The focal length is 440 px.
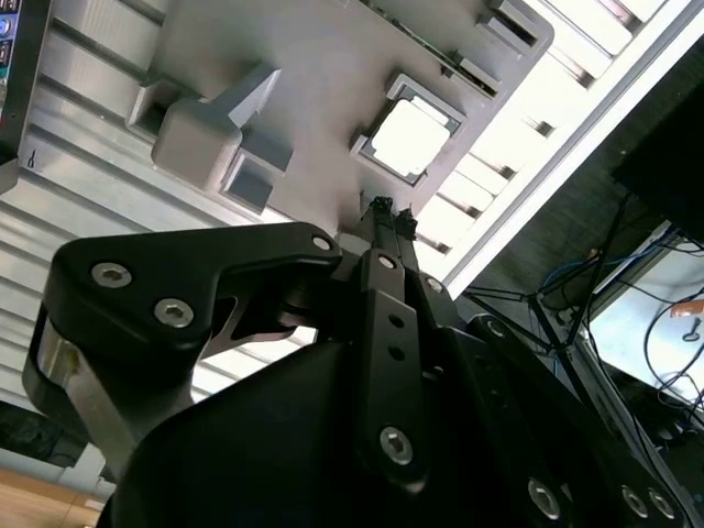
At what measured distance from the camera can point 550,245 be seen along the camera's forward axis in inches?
53.56

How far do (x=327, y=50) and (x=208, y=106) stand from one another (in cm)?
13.2

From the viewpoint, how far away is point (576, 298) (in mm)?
1364

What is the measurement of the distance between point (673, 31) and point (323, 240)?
1.005 feet

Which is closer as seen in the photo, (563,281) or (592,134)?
(592,134)

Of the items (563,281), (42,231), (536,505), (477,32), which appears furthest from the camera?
(563,281)

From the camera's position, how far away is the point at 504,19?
255 mm

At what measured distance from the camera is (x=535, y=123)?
31.4 cm

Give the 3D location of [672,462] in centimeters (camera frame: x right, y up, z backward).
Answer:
(127.8, -79.5, -171.0)

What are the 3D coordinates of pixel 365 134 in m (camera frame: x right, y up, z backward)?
(0.011, 0.091, -0.312)

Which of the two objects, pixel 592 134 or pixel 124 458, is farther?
pixel 592 134

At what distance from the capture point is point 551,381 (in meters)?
0.11

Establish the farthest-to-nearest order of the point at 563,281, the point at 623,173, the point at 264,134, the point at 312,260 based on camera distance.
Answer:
the point at 563,281 > the point at 623,173 > the point at 264,134 > the point at 312,260

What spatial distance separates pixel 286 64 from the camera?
28.9 centimetres

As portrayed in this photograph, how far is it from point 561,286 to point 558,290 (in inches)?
1.01

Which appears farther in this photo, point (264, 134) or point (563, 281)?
point (563, 281)

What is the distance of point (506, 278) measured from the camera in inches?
56.43

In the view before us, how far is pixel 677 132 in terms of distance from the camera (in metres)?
1.08

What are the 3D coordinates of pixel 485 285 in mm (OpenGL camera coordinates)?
(449, -78, -1447)

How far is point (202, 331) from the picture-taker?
2.88 inches

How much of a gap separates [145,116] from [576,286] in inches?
53.41

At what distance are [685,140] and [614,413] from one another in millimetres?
704

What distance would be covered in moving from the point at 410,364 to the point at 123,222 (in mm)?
348
